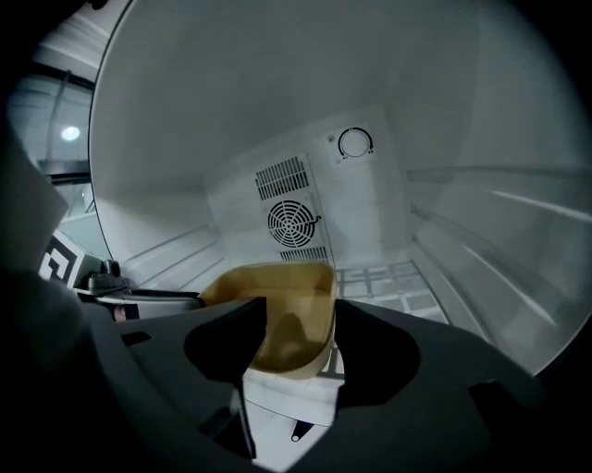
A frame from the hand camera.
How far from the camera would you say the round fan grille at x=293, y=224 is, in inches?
8.6
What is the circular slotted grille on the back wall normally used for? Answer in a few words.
letting air flow through
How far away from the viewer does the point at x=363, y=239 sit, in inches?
8.0
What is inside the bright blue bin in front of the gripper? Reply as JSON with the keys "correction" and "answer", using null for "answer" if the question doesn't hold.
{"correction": "The bin in front of the gripper is yellowish, not bright blue.", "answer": null}
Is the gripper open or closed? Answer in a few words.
open, fingers apart
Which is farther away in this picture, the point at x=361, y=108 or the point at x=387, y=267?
point at x=387, y=267
